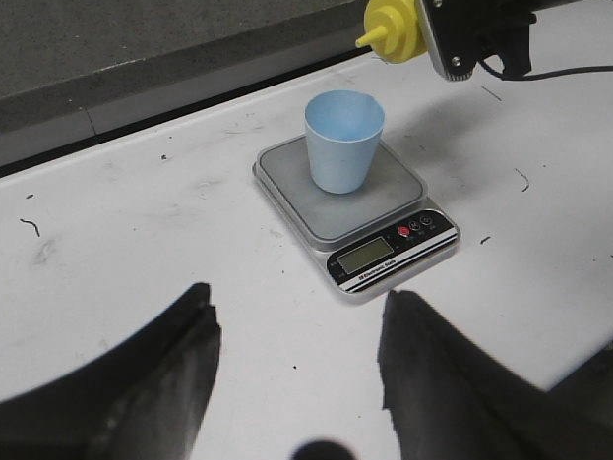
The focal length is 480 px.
How far back from the lens is point (487, 342)? Roughly is fine. Answer in a sentence. Answer: Its depth is about 0.44 m.
Now determine: point (44, 79) or point (370, 367), which is farther from the camera? Answer in a sentence. Answer: Point (44, 79) sits farther back.
How far do you reckon point (587, 342) is from point (487, 342)? Roughly is fine. Tell me briefly. Answer: About 0.09 m, straight-line.
Compare point (587, 342) with point (219, 91): which one is closer to the camera? Tell me briefly. Answer: Point (587, 342), by the look of it.
Please verify whether the lens is less than 1 m from point (321, 215). True or false? Answer: true
At what distance from the camera does point (349, 330) appear? Roughly is fine. Tell me briefly. Answer: Estimated at 0.44 m.
